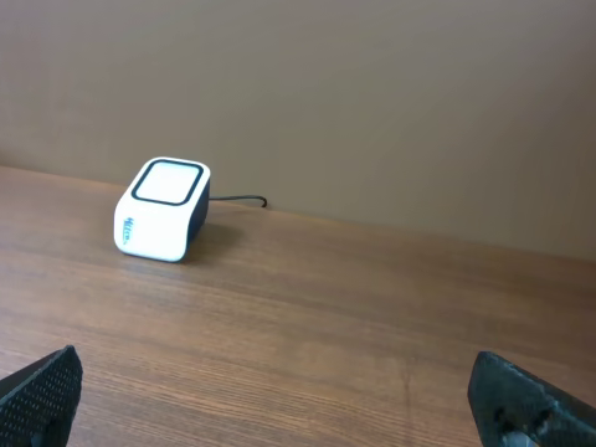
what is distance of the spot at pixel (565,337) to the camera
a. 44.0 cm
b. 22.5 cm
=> a.
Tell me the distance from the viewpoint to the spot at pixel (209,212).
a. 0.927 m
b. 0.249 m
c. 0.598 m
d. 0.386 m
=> c.
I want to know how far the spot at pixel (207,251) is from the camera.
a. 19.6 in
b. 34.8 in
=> a.
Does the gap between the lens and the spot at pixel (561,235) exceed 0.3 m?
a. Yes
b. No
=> a.
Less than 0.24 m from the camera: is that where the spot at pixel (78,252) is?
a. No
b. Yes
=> a.
